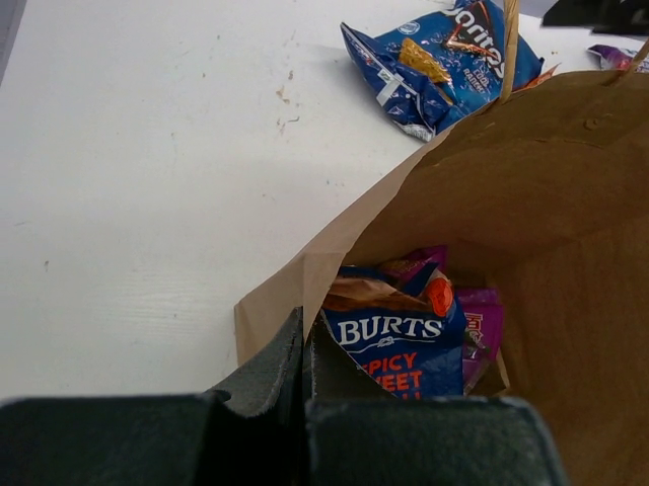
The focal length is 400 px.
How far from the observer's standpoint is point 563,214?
0.27 m

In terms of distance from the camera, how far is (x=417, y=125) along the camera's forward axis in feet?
1.65

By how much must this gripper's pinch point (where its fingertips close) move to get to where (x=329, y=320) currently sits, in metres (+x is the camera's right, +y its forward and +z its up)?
(0.007, 0.132, -0.028)

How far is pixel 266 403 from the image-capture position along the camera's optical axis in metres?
0.07

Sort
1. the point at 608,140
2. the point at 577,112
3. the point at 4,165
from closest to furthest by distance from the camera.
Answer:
the point at 577,112 < the point at 608,140 < the point at 4,165

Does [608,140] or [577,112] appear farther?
[608,140]

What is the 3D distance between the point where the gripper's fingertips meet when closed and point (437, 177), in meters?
0.12

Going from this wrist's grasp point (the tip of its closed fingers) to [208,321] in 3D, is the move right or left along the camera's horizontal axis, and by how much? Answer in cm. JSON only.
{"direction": "left", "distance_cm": 11.4}

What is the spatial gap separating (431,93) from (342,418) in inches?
19.86

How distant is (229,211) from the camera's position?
1.414ft

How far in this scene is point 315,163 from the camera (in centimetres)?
47.4

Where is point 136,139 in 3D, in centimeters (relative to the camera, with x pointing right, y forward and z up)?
(-21.4, 43.1, 11.8)

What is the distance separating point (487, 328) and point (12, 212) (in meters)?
0.47

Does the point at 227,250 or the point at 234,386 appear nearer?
the point at 234,386

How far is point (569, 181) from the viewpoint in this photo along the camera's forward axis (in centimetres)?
23.9

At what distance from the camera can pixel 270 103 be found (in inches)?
19.03

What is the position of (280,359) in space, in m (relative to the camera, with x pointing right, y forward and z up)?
(-0.012, 0.093, -0.027)

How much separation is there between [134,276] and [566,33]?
75.6 cm

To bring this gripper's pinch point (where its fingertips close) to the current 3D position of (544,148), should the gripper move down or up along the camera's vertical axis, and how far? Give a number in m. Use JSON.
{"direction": "up", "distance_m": 0.077}

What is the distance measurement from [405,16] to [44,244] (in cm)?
55.6

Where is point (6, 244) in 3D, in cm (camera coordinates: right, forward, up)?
(-30.8, 37.1, 0.2)

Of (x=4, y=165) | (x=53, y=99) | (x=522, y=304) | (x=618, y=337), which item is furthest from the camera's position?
(x=53, y=99)

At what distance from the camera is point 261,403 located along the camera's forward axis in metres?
0.07

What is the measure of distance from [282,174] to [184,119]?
128mm

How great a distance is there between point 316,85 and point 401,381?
0.38 metres

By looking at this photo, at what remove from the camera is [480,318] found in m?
0.36

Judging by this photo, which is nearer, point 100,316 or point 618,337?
point 618,337
